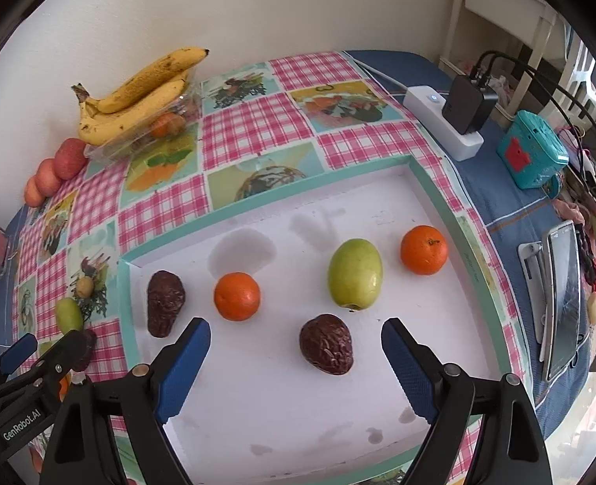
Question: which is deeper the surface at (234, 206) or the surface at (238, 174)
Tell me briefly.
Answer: The surface at (238, 174) is farther.

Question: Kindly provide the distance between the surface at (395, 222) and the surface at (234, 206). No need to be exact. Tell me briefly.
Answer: That's roughly 14 cm.

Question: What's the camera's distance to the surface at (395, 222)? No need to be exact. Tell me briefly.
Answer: The surface at (395, 222) sits about 20 cm away.

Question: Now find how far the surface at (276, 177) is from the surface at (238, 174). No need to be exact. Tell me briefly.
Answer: Best guess: 4 cm.

